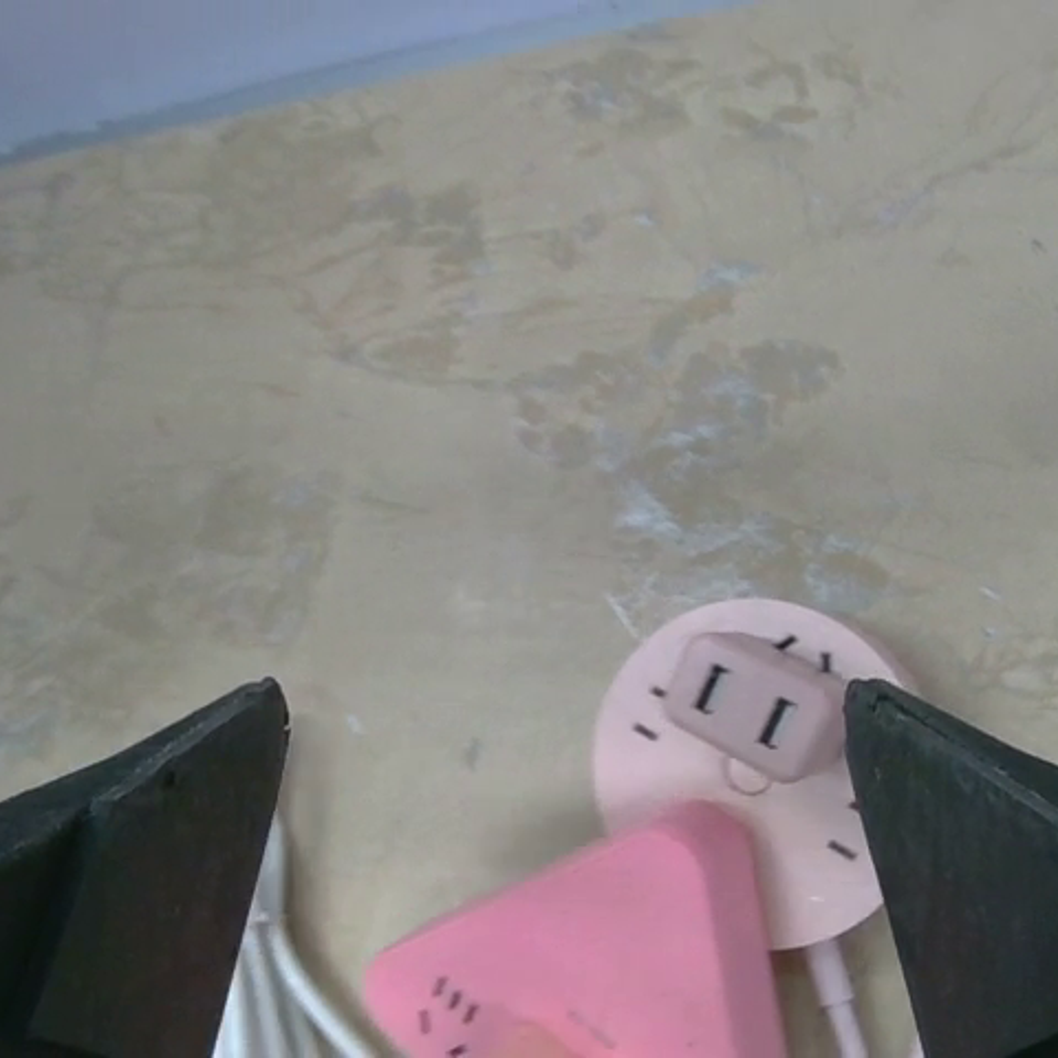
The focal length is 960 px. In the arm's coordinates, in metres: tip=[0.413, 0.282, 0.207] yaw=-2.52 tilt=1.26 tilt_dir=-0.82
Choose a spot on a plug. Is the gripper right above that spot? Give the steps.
Plug: pixel (750, 699)
Going straight down, the gripper lands at: (764, 828)
Gap right in the picture ≈ 0.010 m
Gap up in the picture ≈ 0.024 m
Picture right, in the arm's axes = (cos(yaw), sin(yaw)) = (cos(-2.52), sin(-2.52)) = (-0.813, -0.582)
Picture up, in the arm's axes = (-sin(yaw), cos(yaw)) = (0.582, -0.813)
Move = gap right × picture right + gap up × picture up = 0.010 × (-0.813, -0.582) + 0.024 × (0.582, -0.813) = (0.006, -0.025) m
Goal = tip + move = (0.413, 0.282) + (0.006, -0.025) = (0.419, 0.257) m
Distance to move = √(0.006² + (-0.025)²) = 0.026 m
Lined up (within 0.02 m)? 0.026 ≥ 0.02, so no
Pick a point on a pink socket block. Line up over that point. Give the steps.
Pink socket block: pixel (609, 953)
Going straight down, the gripper lands at: (764, 828)
Gap right in the picture ≈ -0.040 m
Gap up in the picture ≈ -0.032 m
Picture right, in the arm's axes = (cos(yaw), sin(yaw)) = (cos(-2.52), sin(-2.52)) = (-0.813, -0.582)
Picture up, in the arm's axes = (-sin(yaw), cos(yaw)) = (0.582, -0.813)
Move = gap right × picture right + gap up × picture up = -0.040 × (-0.813, -0.582) + (-0.032) × (0.582, -0.813) = (0.014, 0.049) m
Goal = tip + move = (0.413, 0.282) + (0.014, 0.049) = (0.427, 0.331) m
Distance to move = √(0.014² + 0.049²) = 0.051 m
Lined up before moving (within 0.02 m)? 0.051 ≥ 0.02, so no
